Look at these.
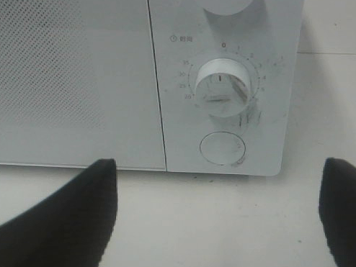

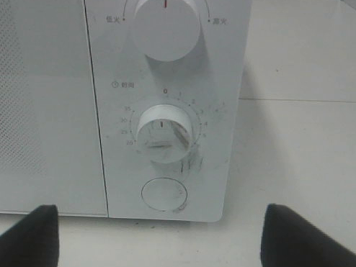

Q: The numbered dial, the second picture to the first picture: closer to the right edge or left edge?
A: right edge
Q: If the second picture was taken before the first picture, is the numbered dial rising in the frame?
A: yes
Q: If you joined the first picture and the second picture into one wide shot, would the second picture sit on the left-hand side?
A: no
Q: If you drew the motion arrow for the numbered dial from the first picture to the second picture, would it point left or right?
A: left
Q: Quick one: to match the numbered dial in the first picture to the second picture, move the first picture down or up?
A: down
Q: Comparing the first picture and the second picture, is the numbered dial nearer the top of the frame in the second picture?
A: no
